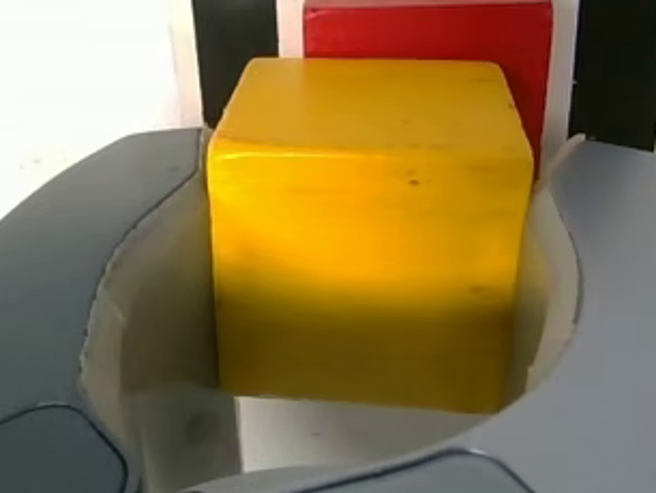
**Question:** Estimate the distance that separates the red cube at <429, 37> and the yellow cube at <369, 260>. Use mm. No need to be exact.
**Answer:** 47 millimetres

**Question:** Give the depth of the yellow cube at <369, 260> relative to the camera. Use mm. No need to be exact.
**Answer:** 108 millimetres

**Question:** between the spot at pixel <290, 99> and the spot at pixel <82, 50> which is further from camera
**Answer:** the spot at pixel <82, 50>

